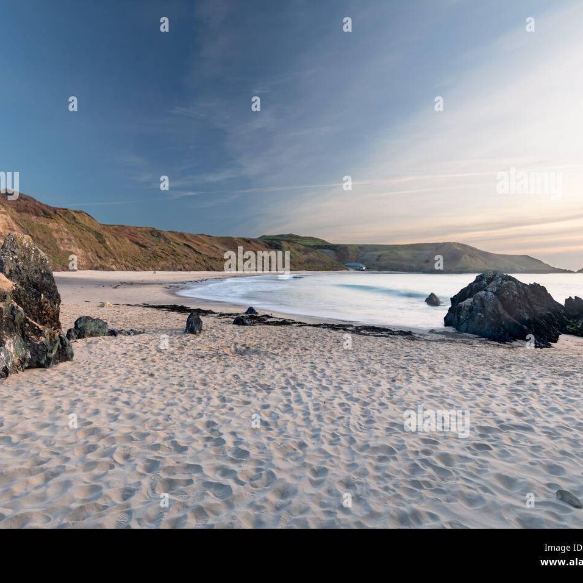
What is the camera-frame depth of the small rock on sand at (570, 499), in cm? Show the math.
Opposite edges: (555, 492), (582, 506)
True span across the line of sight ~ 35.1 cm
Span in pixels = sqrt((582 - 555)**2 + (506 - 492)**2) = 30 px
Focal length ~ 340 px
Depth = focal length * true span / span in pixels = 340 * 35.1 / 30 = 397.8 cm
